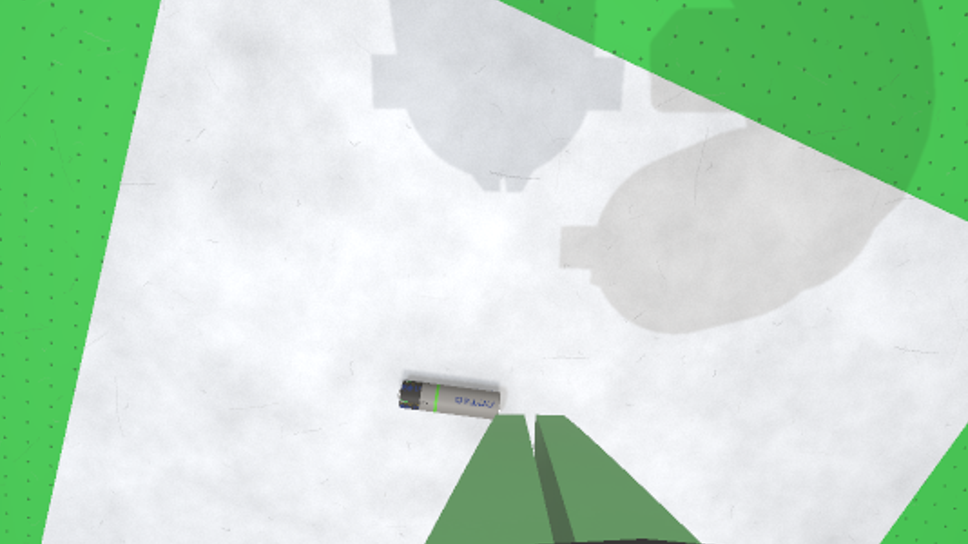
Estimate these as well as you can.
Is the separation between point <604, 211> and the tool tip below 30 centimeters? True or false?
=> true
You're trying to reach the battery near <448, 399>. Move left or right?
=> left
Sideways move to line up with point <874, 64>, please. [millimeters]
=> 161 millimeters right
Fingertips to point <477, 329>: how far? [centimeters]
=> 13.5 centimeters
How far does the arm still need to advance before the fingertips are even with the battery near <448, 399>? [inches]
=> 4.7 inches
